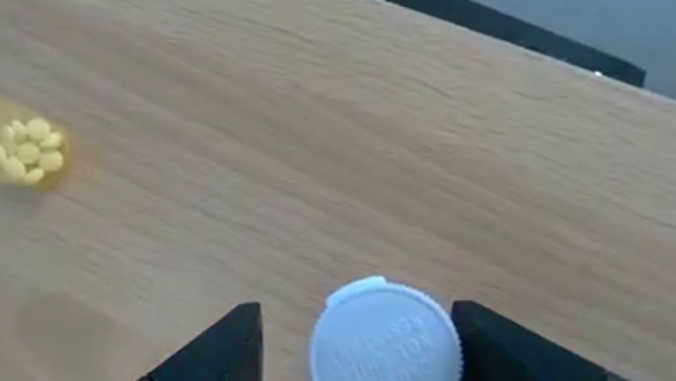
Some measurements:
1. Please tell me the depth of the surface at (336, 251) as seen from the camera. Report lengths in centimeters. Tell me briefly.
In this image, the depth of the surface at (336, 251) is roughly 16.0 cm.
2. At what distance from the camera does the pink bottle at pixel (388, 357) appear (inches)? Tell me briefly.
The z-distance from the camera to the pink bottle at pixel (388, 357) is 3.7 in.
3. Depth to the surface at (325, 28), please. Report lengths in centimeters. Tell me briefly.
Seen from the camera, the surface at (325, 28) lies at a depth of 16.7 cm.
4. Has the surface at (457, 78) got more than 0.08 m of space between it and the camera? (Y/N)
Y.
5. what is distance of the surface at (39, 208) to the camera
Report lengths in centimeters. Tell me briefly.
Seen from the camera, the surface at (39, 208) lies at a depth of 17.1 cm.
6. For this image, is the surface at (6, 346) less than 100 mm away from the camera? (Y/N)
N.
